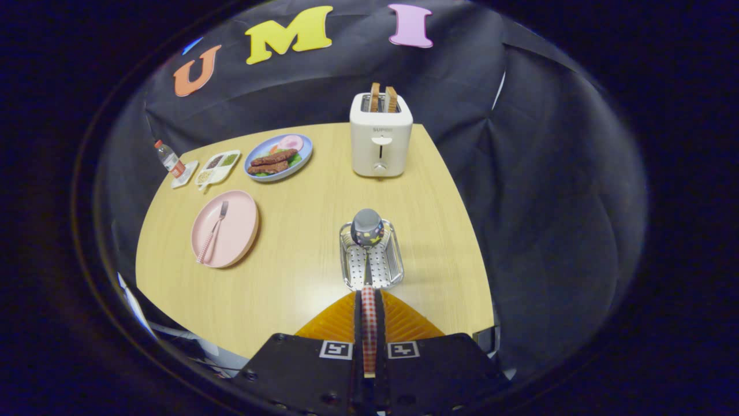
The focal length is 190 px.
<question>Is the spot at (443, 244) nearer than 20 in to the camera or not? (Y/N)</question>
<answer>Y</answer>
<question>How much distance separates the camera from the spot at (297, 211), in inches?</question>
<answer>14.8 in from the camera.</answer>
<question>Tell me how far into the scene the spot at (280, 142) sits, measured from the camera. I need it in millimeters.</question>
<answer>About 490 mm.</answer>
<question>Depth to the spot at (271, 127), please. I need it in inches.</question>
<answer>I'd say 25.1 in.</answer>
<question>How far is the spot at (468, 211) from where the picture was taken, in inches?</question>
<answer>40.2 in, roughly.</answer>
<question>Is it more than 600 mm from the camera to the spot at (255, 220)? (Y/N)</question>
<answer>N</answer>
